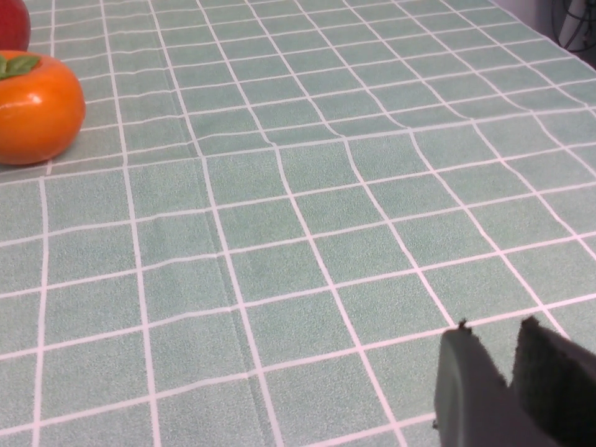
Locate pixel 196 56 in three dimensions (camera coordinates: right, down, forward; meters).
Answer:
(-0.088, -0.145, 0.489)

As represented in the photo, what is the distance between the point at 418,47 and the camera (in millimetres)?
500

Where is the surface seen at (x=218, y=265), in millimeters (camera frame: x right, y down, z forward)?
(-43, 22, 299)

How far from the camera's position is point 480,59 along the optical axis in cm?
48.3

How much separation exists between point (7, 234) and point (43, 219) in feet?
0.07

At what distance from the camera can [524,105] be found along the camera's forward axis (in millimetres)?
424

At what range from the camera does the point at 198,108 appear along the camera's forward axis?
424 millimetres

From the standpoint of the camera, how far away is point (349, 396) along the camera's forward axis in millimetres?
241

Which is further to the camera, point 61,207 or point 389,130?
point 389,130

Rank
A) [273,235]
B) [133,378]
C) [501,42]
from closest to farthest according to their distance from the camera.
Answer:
[133,378] < [273,235] < [501,42]

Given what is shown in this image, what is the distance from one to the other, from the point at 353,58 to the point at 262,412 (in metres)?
0.34

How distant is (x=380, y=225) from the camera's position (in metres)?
0.32

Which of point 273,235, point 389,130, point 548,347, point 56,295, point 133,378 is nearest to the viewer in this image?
point 548,347

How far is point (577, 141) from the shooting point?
38.9 cm

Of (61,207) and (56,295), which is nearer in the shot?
(56,295)

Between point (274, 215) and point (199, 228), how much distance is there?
44 mm

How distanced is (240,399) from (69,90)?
22.6 centimetres

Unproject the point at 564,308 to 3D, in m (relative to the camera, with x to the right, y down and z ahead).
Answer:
(0.129, 0.041, 0.279)

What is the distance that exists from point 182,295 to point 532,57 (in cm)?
36.8

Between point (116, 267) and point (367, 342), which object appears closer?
point (367, 342)

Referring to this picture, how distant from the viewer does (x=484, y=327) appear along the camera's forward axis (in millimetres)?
270

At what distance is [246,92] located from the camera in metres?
0.44

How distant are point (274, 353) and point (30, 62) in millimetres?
246
